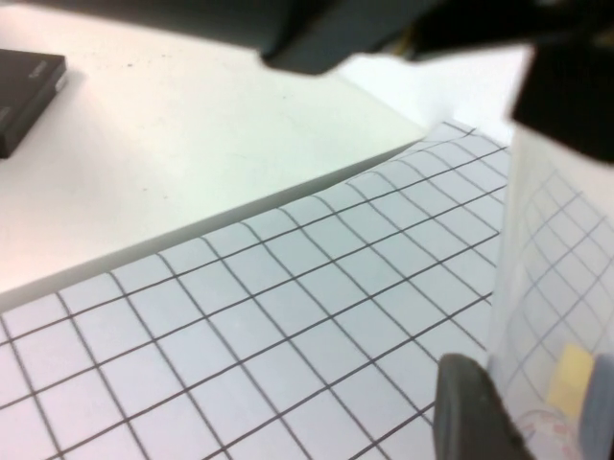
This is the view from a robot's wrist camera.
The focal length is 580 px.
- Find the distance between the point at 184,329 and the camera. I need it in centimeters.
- 42.7 cm
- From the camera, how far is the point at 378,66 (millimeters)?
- 766 mm
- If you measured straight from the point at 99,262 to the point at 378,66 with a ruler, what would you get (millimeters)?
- 465 mm
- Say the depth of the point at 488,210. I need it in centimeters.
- 57.4 cm
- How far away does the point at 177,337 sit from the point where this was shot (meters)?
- 0.420 m
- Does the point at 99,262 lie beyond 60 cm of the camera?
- no
